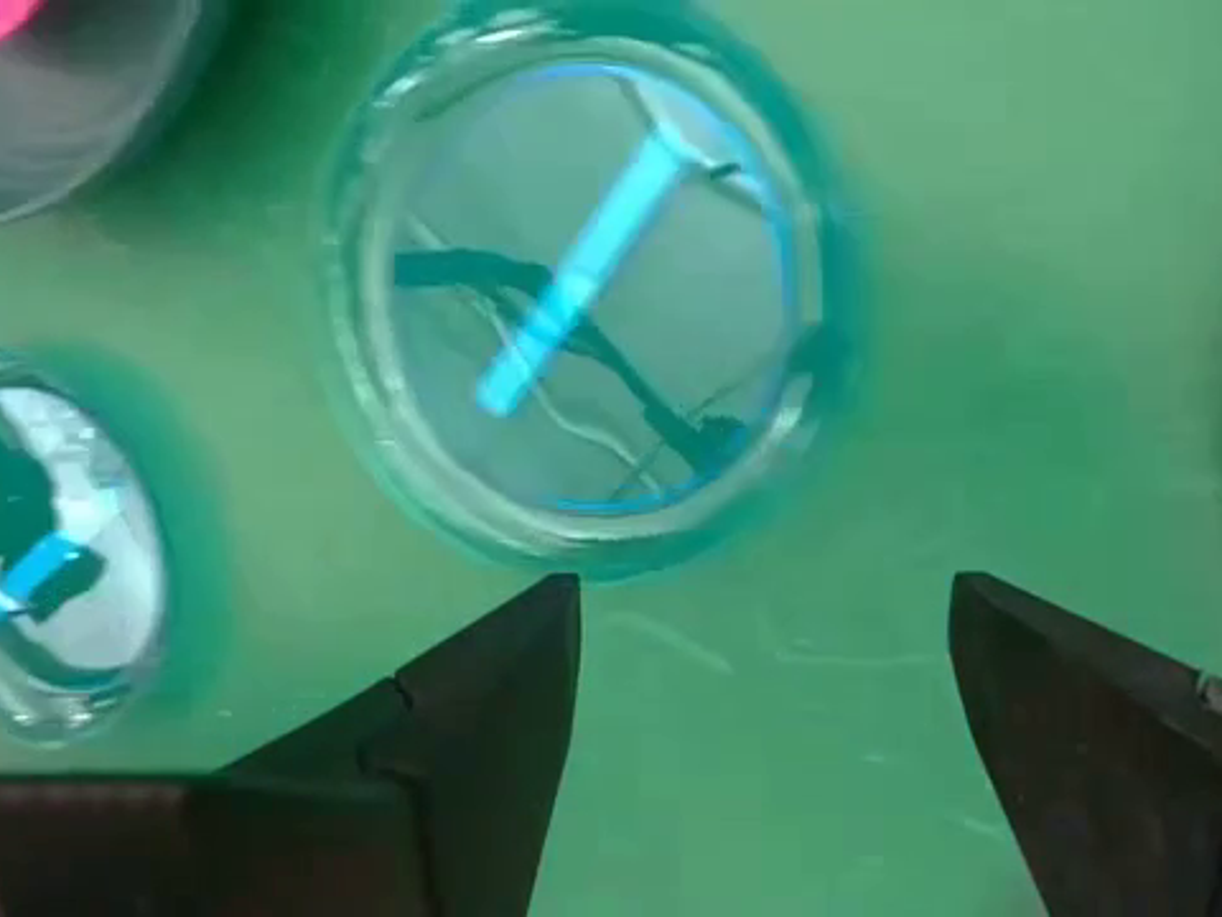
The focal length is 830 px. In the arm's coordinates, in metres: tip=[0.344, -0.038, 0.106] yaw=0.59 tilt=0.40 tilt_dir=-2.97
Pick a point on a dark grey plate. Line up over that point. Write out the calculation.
Dark grey plate: at (3, 123)
Spot straight below the gripper: (879, 455)
Error right in the picture: about -0.287 m
Error up in the picture: about 0.095 m
Picture right, in the arm's axes = (cos(yaw), sin(yaw)) = (cos(0.59), sin(0.59)) = (0.831, 0.556)
Picture up, in the arm's axes = (-sin(yaw), cos(yaw)) = (-0.556, 0.831)
Move = error right * picture right + error up * picture up = -0.287 * (0.831, 0.556) + 0.095 * (-0.556, 0.831) = (-0.291, -0.081) m
Goal = tip + move = (0.344, -0.038) + (-0.291, -0.081) = (0.053, -0.119) m
Length of the move = sqrt((-0.291)^2 + (-0.081)^2) = 0.302 m
Lined up before moving (within 0.02 m)? 0.302 >= 0.02, so no
